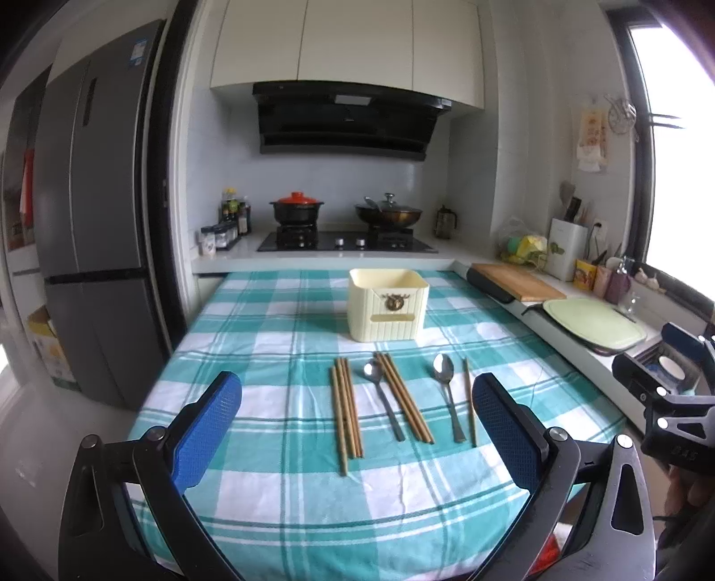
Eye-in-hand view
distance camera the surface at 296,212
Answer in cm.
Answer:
113.0 centimetres.
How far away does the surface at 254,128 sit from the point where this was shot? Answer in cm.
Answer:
122.1 centimetres.
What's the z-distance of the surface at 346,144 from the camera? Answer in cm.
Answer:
126.1 centimetres.
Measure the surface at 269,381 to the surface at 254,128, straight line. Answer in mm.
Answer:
1365 millimetres.
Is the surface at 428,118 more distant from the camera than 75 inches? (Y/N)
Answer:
N.
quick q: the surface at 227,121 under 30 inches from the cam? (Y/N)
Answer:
N.
